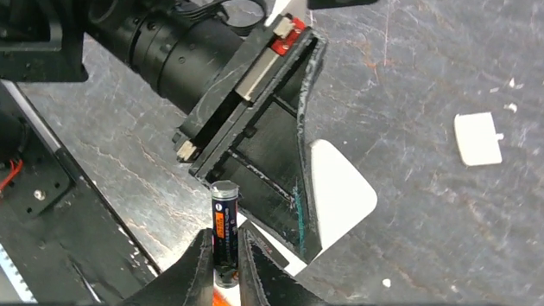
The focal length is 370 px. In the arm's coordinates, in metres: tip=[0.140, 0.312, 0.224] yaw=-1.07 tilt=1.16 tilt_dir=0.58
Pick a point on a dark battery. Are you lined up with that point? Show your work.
Dark battery: at (224, 190)
Spot straight below the gripper: (226, 236)
Offset right in the image ≈ 0.004 m
Offset up in the image ≈ 0.012 m
Image right, in the arm's axes = (cos(yaw), sin(yaw)) = (cos(-1.07), sin(-1.07)) = (0.480, -0.877)
Image up, in the arm's axes = (-sin(yaw), cos(yaw)) = (0.877, 0.480)
Move = offset right · image right + offset up · image up = 0.004 · (0.480, -0.877) + 0.012 · (0.877, 0.480) = (0.012, 0.002) m
Target = tip + move = (0.140, 0.312) + (0.012, 0.002) = (0.152, 0.314) m
Distance to move = √(0.012² + 0.002²) = 0.012 m
Lined up (within 0.02 m)? 0.012 < 0.02, so yes
